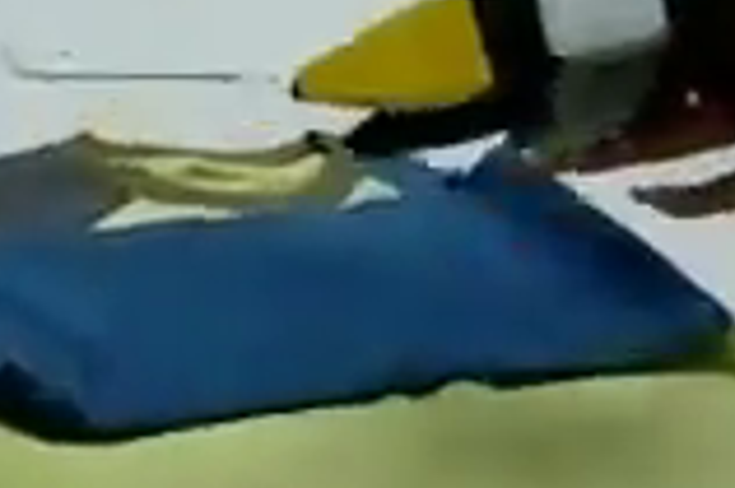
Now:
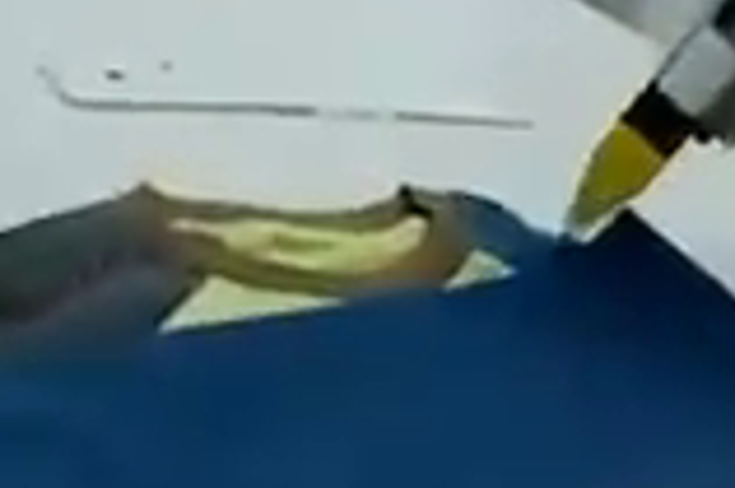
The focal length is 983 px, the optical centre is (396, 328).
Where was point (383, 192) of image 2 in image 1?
[291, 137]
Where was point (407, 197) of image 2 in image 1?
[312, 140]
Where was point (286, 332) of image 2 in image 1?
[199, 231]
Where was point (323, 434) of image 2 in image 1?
[219, 298]
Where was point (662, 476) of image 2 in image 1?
[521, 340]
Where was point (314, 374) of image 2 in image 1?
[216, 258]
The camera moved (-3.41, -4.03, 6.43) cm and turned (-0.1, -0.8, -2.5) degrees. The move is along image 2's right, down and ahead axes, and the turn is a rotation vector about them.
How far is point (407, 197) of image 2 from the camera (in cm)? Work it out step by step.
Same point in image 1: (312, 140)
Lens distortion: small
Without the rotation = (312, 140) rotated by (0.1, 0.8, 2.5) degrees = (334, 135)
Shift in x = 334 - 407 = -73 px
Pixels from centre = 334 - 396 = -62 px
Depth = (focal length * move right - pixels from centre * move ahead) / shift = (983 * (-3.41) - (-62) * 6.43) / (-73) = (-3352.03 - (-398.66)) / (-73) = -2953.37 / (-73) = 40.5 cm
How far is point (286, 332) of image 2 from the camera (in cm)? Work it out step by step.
Same point in image 1: (199, 231)
Lens distortion: small
Without the rotation = (199, 231) rotated by (0.1, 0.8, 2.5) degrees = (218, 221)
Shift in y = 221 - 332 = -111 px
Pixels from centre = 221 - 328 = -107 px
Depth = (focal length * move down - pixels from centre * move ahead) / shift = (983 * (-4.03) - (-107) * 6.43) / (-111) = (-3961.49 - (-688.01)) / (-111) = -3273.48 / (-111) = 29.5 cm
